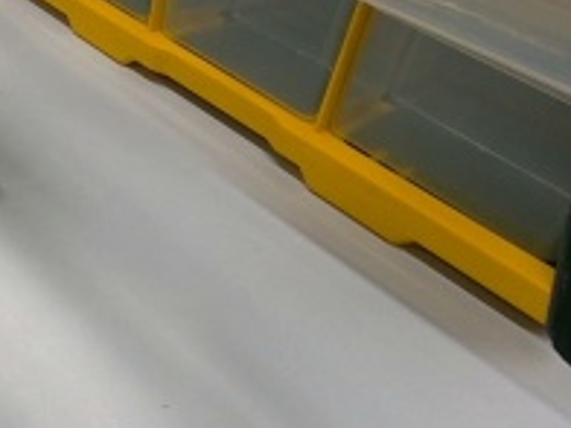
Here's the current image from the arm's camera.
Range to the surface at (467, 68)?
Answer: ~26.2 cm.
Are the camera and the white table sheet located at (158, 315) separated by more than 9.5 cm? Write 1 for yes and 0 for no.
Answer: 1
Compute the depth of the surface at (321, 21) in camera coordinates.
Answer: ~29.2 cm.
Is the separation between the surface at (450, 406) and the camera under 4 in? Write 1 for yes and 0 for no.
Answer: 0
